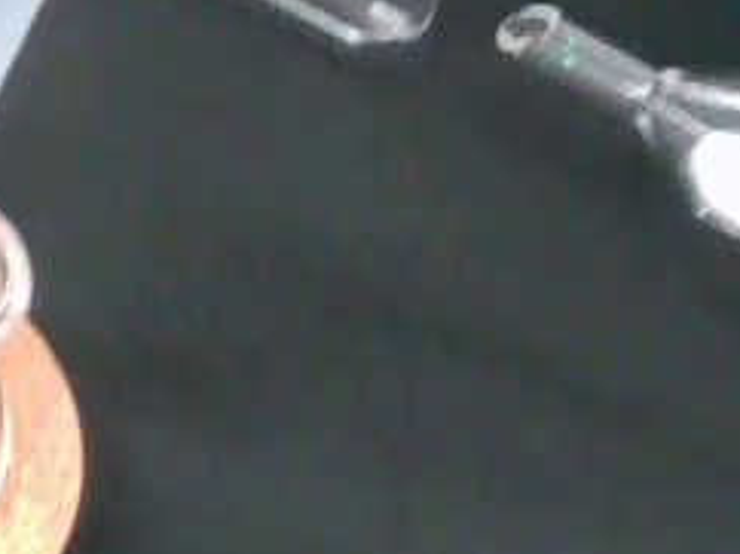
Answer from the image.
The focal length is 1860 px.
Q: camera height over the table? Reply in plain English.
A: The camera is at 31.7cm.
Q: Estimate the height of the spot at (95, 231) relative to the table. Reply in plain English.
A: It's 0.0cm up.
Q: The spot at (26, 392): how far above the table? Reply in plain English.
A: Its height is 2.7cm.
